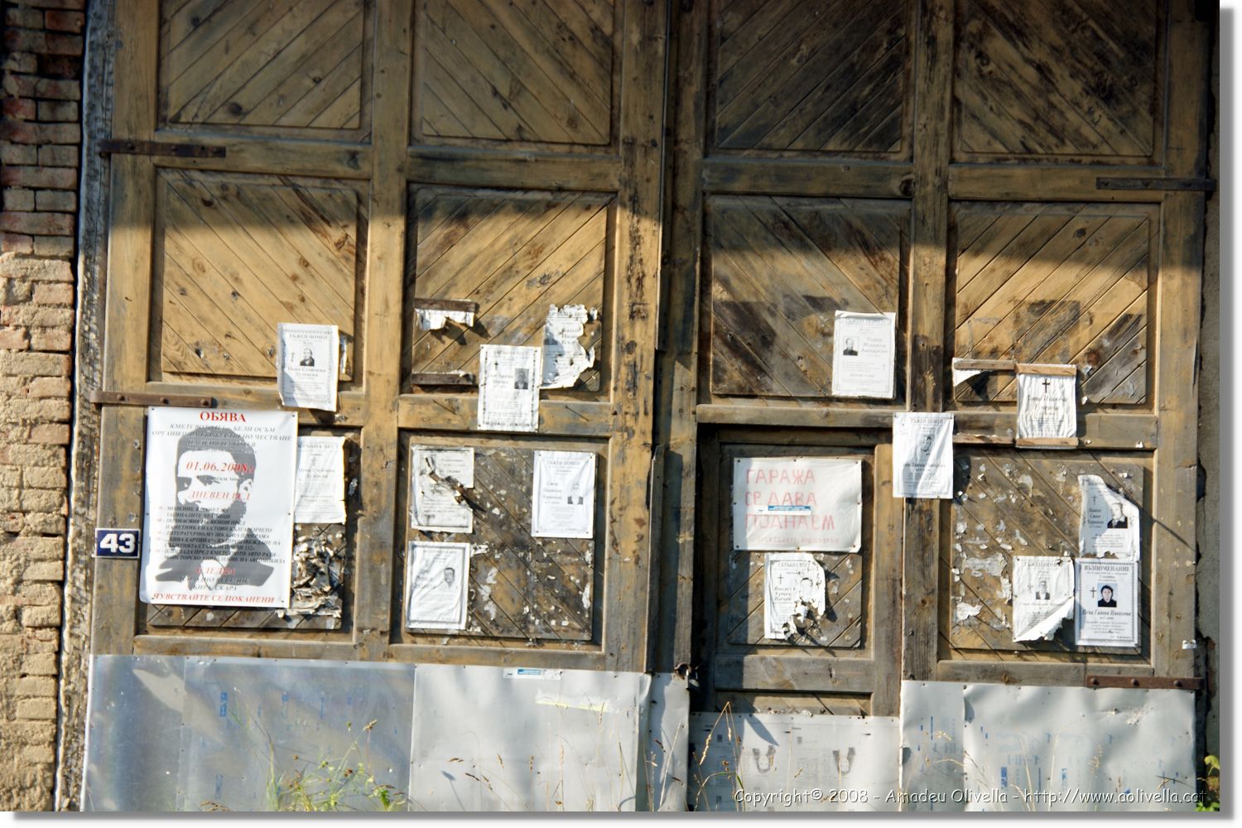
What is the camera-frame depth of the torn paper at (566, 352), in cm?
1439.8
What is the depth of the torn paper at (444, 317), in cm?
1438.9
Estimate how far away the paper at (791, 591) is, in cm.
1436.0
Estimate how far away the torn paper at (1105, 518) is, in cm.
1438.1
